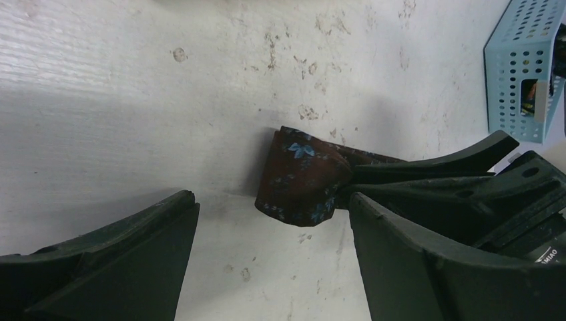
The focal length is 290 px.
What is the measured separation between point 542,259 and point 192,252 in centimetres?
20.7

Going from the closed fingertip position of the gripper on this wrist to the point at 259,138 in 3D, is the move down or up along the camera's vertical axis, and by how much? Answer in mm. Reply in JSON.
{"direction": "up", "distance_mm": 34}

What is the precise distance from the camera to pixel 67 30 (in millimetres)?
115

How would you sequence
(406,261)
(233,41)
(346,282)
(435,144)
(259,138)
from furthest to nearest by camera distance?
(435,144) > (346,282) > (259,138) > (233,41) > (406,261)

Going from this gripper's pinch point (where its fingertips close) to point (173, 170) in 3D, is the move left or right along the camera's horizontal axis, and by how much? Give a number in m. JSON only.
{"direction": "left", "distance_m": 0.052}

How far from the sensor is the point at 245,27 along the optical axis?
16.8 cm

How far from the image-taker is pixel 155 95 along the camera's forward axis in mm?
142

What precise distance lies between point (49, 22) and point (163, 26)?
45 millimetres

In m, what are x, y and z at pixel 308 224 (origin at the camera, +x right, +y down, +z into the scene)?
(0.016, 0.036, 0.173)

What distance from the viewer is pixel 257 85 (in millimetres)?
181

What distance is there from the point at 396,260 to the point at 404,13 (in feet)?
0.920

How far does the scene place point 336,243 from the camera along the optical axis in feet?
0.883

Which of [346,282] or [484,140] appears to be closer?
[484,140]

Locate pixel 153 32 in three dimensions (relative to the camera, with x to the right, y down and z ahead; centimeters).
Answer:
(-6.1, -6.2, 13.6)

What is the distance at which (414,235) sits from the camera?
8.8cm

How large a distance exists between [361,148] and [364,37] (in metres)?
0.097

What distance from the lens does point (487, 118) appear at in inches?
21.39

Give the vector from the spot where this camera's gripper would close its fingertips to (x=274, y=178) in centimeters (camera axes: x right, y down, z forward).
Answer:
(0.1, -0.9, 1.8)

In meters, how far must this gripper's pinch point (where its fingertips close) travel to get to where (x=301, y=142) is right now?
0.038

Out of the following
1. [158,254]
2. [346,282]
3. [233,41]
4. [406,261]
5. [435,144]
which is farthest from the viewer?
[435,144]

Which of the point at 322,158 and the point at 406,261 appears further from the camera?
the point at 322,158

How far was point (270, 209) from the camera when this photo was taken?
0.168 meters

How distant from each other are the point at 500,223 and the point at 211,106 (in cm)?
17.5

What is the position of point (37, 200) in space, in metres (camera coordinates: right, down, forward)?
(-0.100, 0.015, 0.117)

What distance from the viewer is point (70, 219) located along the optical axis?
4.96 inches

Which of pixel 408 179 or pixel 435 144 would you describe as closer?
pixel 408 179

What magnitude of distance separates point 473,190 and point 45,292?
0.645ft
